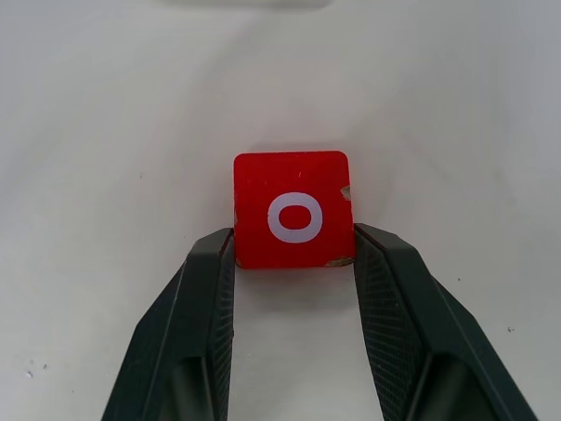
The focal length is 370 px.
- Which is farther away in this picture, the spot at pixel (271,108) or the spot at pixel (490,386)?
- the spot at pixel (271,108)
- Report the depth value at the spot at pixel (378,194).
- 11.3 centimetres
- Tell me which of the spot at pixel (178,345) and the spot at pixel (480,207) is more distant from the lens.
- the spot at pixel (480,207)
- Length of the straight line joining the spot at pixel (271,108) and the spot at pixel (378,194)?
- 4.3 centimetres
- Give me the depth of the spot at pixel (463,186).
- 11.4 centimetres
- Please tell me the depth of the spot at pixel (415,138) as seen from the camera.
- 11.5 centimetres
